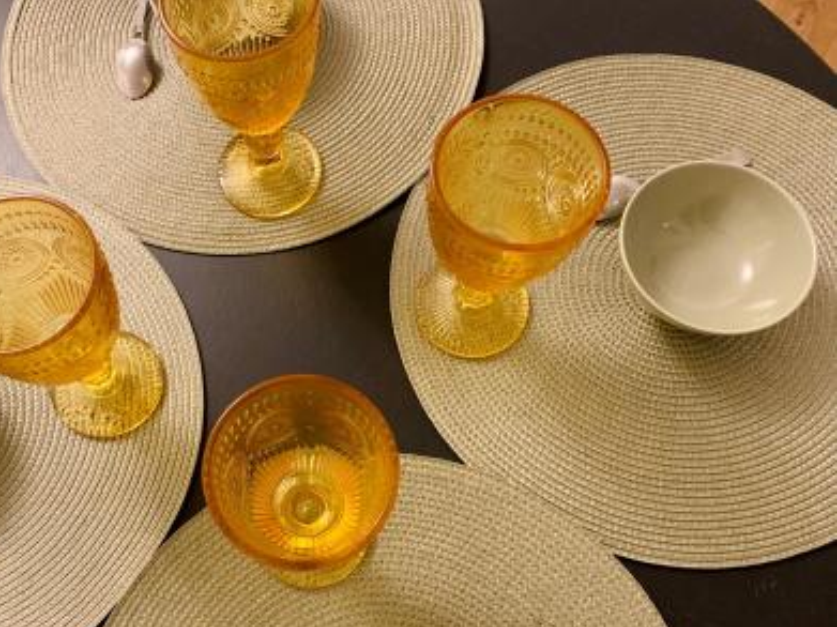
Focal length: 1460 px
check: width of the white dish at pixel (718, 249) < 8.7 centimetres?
no
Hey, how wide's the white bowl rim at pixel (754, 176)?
12.4 centimetres
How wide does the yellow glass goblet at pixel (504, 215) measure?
9.7 centimetres
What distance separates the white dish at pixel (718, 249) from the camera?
94.2 centimetres
